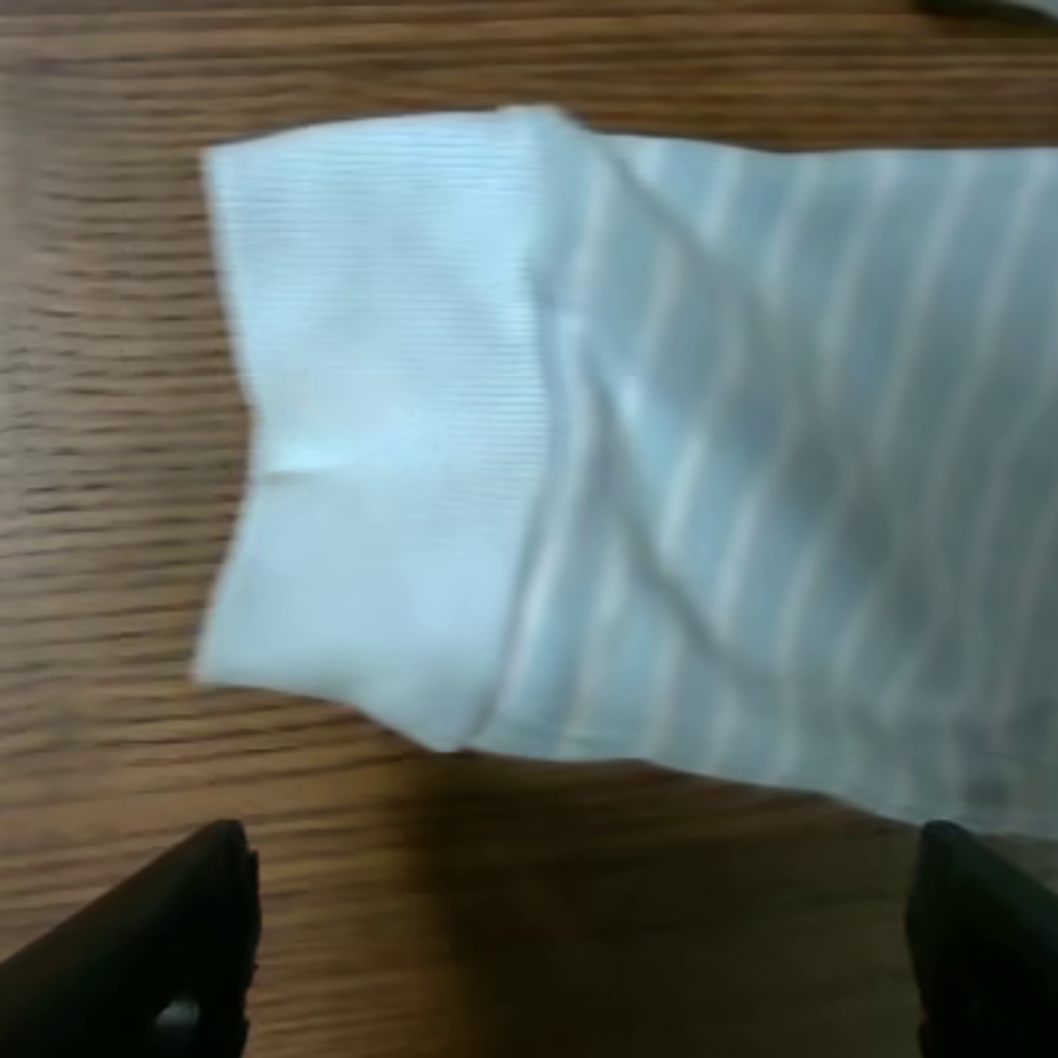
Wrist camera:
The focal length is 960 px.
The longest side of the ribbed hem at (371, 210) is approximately 65 mm.
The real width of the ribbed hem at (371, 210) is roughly 33 mm.
